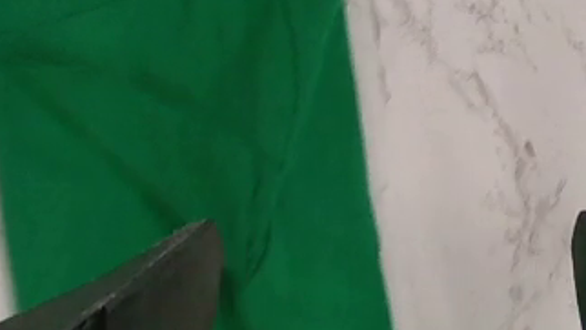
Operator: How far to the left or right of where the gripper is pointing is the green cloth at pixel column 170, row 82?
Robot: 13.6 centimeters left
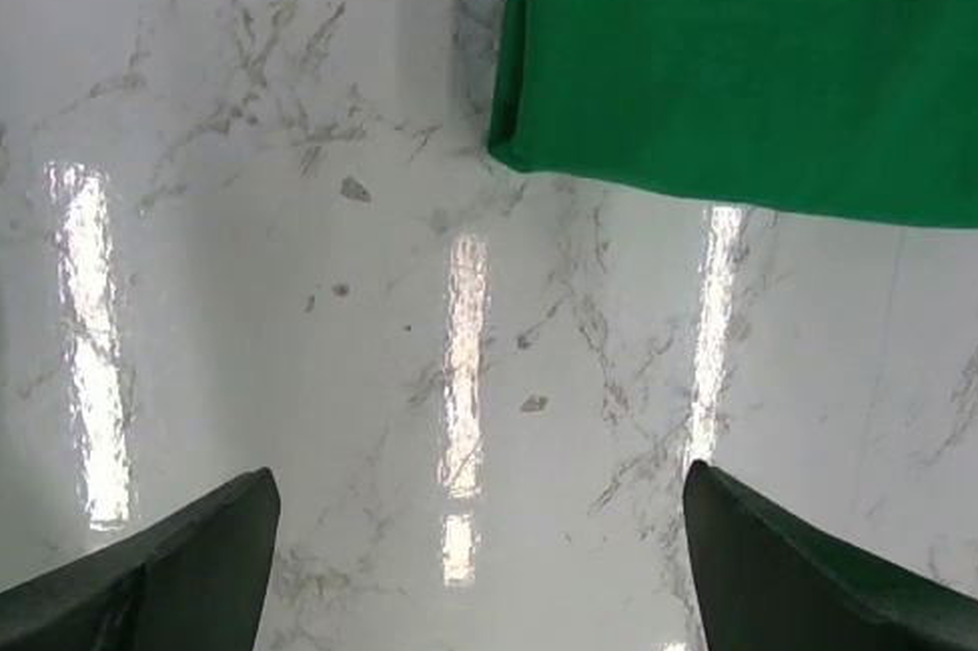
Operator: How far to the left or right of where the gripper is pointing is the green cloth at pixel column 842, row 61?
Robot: 13.2 centimeters right
